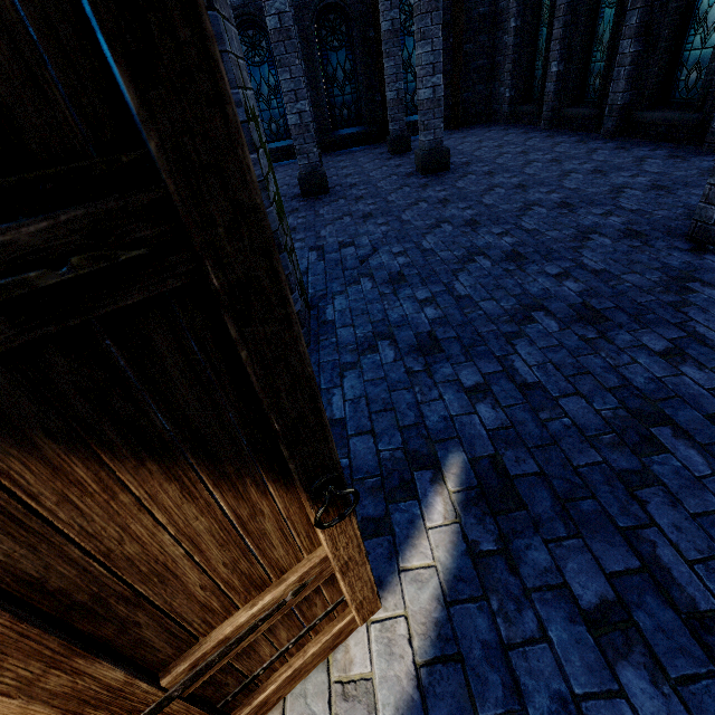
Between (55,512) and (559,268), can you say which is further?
(559,268)

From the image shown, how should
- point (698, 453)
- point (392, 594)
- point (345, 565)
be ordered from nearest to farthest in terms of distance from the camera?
point (345, 565), point (392, 594), point (698, 453)

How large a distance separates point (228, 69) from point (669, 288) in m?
4.14

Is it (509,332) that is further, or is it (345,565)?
(509,332)

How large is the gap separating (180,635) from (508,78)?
17.3 meters

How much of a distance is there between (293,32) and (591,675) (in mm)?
10027

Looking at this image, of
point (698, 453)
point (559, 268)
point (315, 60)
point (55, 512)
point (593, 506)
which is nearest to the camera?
point (55, 512)

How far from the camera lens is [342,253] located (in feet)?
18.3

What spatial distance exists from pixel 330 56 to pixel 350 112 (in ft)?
6.31

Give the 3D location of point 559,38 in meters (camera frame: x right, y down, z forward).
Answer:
(5.70, -9.01, 10.10)

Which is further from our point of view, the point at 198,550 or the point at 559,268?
the point at 559,268

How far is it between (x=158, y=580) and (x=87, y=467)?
40 cm

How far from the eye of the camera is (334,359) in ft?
11.0

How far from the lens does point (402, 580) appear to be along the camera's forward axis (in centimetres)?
178

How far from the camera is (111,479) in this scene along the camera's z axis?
2.29 ft

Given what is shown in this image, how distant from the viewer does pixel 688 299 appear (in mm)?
3227

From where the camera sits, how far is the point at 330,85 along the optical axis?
46.7ft

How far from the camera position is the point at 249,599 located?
1.12 m

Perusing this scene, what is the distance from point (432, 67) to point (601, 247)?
20.3 ft

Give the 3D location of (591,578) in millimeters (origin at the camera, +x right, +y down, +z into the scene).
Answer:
(1088, 1026, 1662)

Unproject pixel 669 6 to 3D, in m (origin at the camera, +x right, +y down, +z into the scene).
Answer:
(6.21, -6.99, 7.11)

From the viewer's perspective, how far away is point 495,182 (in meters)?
7.38

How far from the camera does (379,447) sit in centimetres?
245
